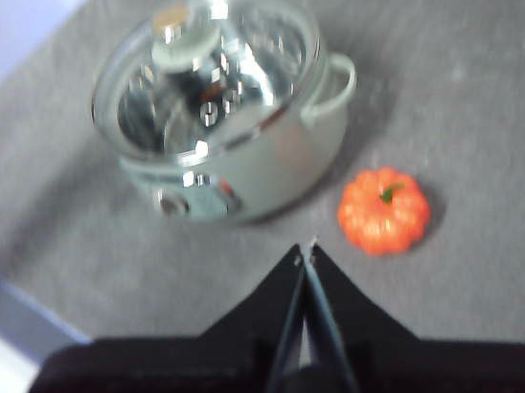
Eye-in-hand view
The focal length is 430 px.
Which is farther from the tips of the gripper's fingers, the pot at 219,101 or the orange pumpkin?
the pot

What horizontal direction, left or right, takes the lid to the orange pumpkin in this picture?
right

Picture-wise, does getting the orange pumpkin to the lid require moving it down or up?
up

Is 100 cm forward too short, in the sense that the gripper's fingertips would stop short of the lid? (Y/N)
N

